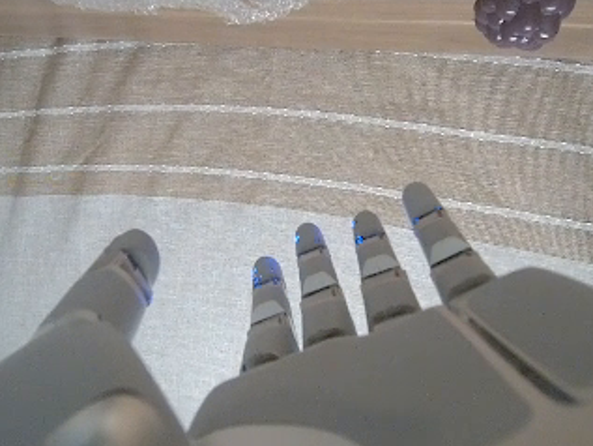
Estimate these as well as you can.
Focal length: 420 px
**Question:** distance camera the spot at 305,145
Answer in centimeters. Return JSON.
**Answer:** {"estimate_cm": 75.8}

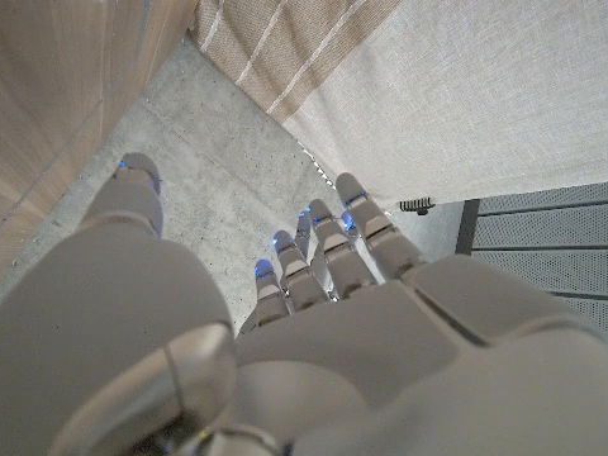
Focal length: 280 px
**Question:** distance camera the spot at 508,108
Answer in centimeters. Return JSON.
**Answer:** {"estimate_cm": 58.4}

